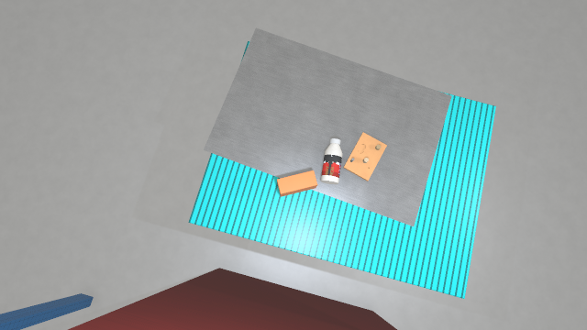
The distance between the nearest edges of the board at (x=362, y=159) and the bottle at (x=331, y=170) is 1.4 cm.
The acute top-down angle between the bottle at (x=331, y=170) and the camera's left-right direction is 81 deg.
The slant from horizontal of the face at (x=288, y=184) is 0 deg.
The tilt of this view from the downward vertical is 12 deg.
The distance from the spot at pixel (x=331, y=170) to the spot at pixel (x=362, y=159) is 11.2 cm.
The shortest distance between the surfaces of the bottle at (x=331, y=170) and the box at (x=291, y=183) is 1.5 cm.
